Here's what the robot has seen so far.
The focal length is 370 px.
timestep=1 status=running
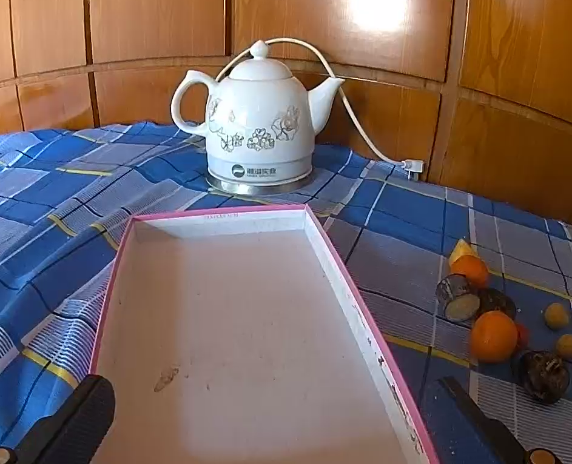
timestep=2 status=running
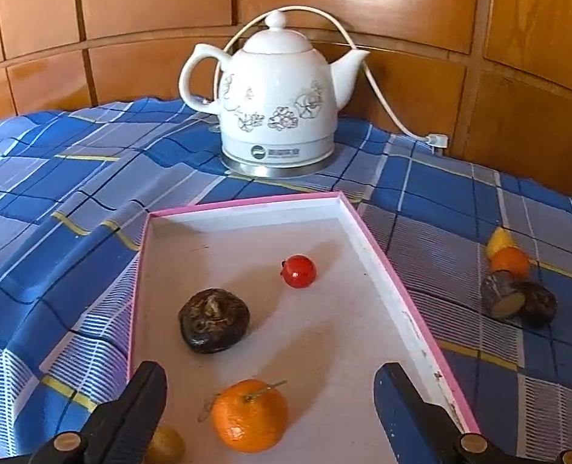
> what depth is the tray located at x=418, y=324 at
around 9.1in
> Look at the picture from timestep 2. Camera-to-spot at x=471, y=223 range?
around 15.2in
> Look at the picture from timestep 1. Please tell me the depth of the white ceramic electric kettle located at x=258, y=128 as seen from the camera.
around 17.4in
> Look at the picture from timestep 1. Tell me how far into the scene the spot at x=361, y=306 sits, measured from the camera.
around 10.3in
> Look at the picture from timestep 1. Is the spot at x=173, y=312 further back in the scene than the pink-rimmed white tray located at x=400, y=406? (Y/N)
Y
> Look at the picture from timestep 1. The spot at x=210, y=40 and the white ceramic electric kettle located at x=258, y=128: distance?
around 12.3in
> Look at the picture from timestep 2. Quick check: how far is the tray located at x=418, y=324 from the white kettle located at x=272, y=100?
around 11.2in
